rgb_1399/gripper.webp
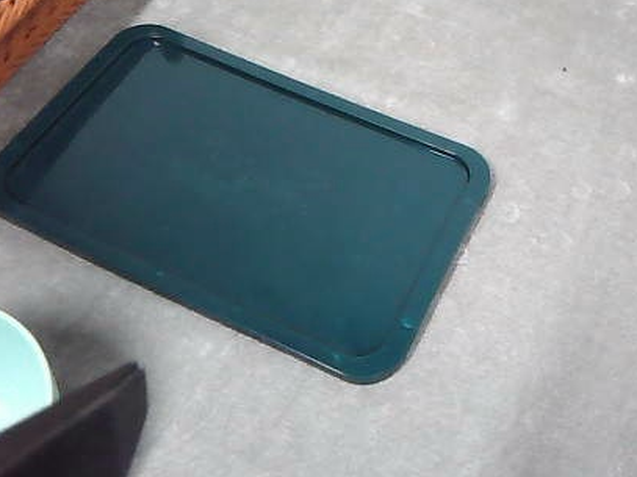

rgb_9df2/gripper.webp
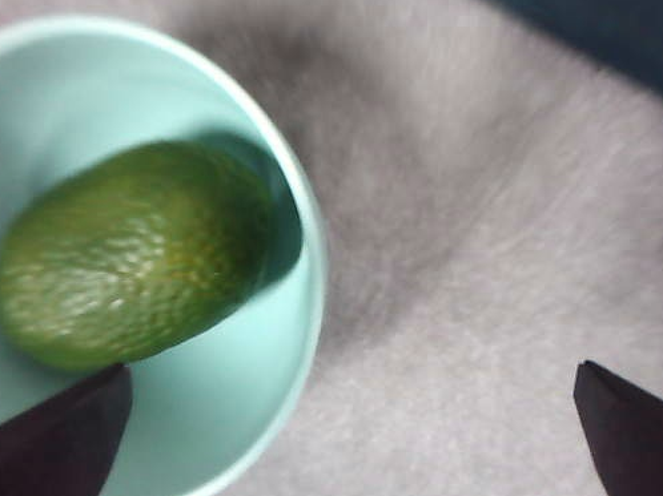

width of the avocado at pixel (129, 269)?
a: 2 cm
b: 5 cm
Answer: b: 5 cm
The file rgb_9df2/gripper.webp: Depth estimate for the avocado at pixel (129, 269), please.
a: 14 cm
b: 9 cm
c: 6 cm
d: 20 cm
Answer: a: 14 cm
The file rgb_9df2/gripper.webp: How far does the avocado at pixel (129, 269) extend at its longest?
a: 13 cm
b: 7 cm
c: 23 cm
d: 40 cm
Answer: b: 7 cm
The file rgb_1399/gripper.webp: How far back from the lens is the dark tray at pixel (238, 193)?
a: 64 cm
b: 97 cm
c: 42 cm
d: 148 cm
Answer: c: 42 cm
